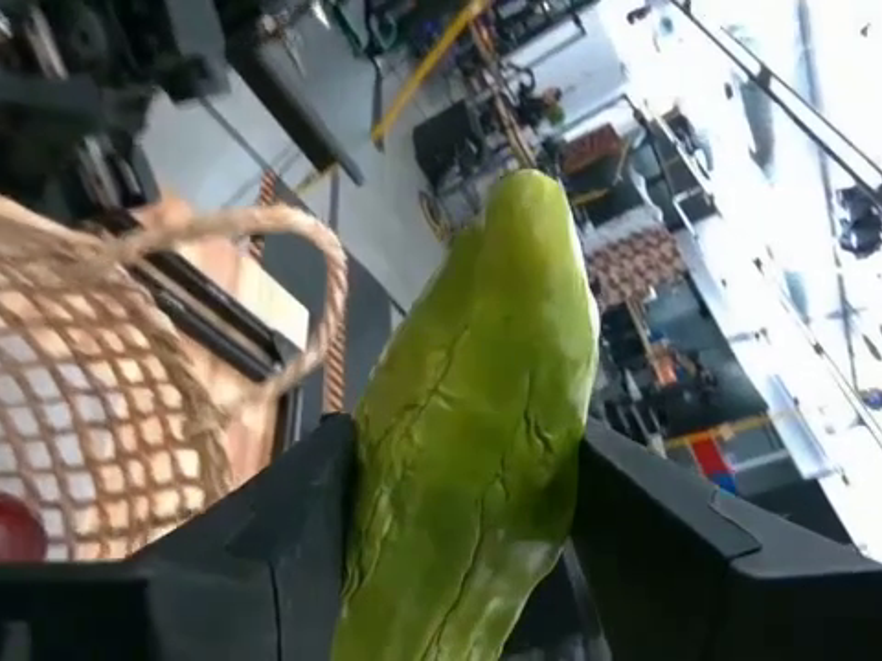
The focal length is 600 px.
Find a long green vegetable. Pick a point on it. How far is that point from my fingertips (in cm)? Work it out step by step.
Where the fingertips would meet: pixel (466, 434), depth: about 10.9 cm
Long green vegetable: pixel (471, 415), depth: about 8.7 cm
Ahead = object depth - fingertip depth = 8.7 - 10.9 = -2.2 cm
Right of the fingertips: about -0.1 cm
Down from the fingertips: about -0.6 cm
Straight-line distance = sqrt(ahead^2 + right^2 + down^2) = sqrt((-2.2)^2 + (-0.1)^2 + (-0.6)^2) = 2.3 cm
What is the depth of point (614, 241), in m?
5.169
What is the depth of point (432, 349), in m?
0.089
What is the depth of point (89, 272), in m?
0.296
